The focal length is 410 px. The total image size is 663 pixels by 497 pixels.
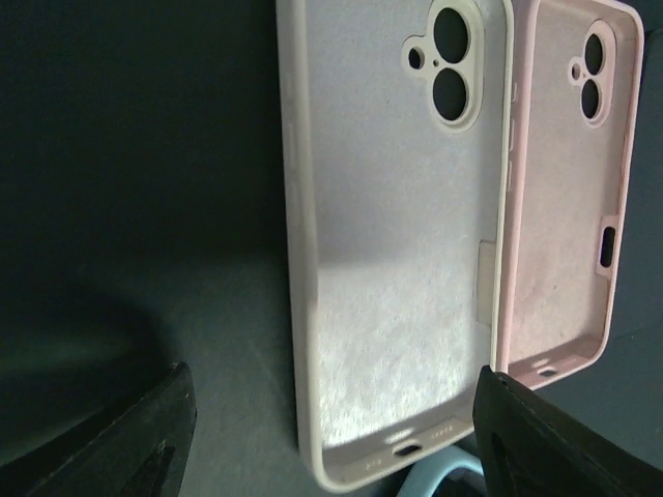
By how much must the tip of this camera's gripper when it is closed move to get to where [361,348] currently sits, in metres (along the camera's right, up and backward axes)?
(0.008, 0.004, -0.025)

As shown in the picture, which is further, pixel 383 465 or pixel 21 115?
pixel 383 465

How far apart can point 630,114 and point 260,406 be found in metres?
0.189

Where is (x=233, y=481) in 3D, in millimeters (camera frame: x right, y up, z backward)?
(-28, -64, -113)

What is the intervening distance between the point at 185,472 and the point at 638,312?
232 mm

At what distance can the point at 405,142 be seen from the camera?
4.64 inches

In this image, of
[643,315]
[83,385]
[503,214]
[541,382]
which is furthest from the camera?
[643,315]

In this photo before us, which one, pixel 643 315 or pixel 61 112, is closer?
pixel 61 112

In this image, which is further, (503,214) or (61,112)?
(503,214)

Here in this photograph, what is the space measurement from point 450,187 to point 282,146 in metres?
0.058

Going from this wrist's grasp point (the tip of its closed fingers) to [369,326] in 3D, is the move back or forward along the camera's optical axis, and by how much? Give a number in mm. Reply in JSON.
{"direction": "forward", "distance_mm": 26}

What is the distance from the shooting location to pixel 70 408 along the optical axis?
3.48 inches

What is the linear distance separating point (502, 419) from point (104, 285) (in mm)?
87

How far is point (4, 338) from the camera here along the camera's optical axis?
0.080 metres

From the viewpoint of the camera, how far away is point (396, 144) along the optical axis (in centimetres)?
11.6

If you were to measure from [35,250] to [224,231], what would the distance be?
0.038 m

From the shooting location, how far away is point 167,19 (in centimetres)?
8.5

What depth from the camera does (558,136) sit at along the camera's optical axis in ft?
0.513

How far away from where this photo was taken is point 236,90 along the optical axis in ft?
0.311

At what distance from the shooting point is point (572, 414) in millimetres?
210

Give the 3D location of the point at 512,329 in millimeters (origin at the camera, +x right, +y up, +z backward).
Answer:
(72, -31, -162)

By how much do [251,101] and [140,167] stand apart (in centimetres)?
3.0

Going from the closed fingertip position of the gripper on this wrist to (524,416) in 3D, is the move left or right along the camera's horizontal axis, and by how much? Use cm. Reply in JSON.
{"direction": "right", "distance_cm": 3.3}

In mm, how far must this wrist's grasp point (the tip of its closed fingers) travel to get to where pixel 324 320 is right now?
22

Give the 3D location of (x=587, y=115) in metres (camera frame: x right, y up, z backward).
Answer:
(0.105, 0.056, -0.165)

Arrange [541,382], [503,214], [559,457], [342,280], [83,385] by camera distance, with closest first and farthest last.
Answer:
[559,457], [83,385], [342,280], [503,214], [541,382]

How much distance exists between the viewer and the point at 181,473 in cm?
8.9
